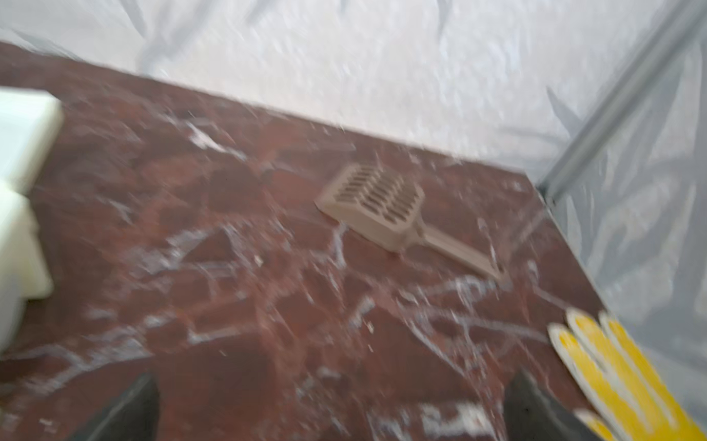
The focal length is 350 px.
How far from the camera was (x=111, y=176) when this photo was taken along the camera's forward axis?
29.7 centimetres

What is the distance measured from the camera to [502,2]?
1.315 feet

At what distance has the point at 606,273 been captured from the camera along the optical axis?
0.460 m

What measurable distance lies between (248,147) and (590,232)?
0.459m

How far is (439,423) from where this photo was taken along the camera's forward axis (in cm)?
24.5

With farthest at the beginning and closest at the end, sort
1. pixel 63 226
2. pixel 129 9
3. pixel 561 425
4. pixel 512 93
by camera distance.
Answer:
pixel 512 93
pixel 129 9
pixel 63 226
pixel 561 425

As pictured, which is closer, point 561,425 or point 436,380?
point 561,425

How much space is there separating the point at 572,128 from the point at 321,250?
413 millimetres

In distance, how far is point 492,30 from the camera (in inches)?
16.54

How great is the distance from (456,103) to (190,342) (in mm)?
419

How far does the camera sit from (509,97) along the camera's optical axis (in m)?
0.474

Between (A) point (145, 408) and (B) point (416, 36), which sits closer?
(A) point (145, 408)

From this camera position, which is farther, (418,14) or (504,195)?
(504,195)

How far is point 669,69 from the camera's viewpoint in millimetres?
413

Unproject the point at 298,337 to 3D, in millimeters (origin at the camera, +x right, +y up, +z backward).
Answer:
(-40, -77, -253)

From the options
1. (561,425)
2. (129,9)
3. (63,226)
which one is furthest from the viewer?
(129,9)

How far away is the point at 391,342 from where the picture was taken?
27.3cm

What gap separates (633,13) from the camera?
0.410m

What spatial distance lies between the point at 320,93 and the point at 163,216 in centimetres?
26.7

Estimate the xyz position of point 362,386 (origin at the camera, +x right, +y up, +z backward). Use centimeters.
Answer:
(0.5, -10.4, -24.5)

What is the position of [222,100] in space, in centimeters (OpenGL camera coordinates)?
(-17.3, 14.8, -43.0)

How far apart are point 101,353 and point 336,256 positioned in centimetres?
18.0

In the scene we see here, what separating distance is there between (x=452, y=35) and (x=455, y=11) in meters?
0.025
